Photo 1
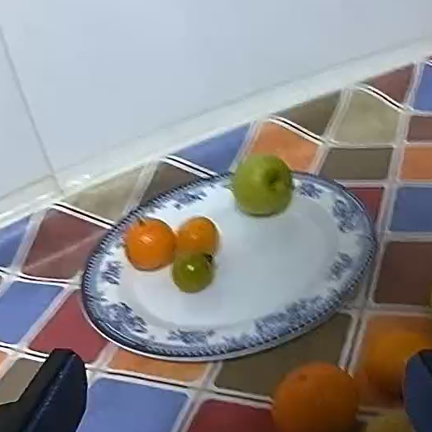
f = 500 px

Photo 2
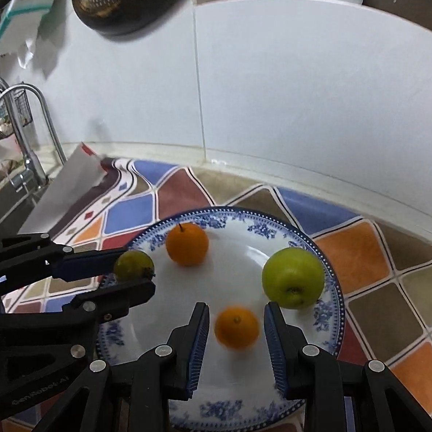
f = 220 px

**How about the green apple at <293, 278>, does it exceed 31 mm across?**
yes

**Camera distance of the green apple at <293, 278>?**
about 154 mm

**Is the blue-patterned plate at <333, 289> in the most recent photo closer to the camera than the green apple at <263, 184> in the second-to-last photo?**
yes

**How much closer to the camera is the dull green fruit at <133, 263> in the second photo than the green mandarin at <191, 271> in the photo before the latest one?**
200 mm

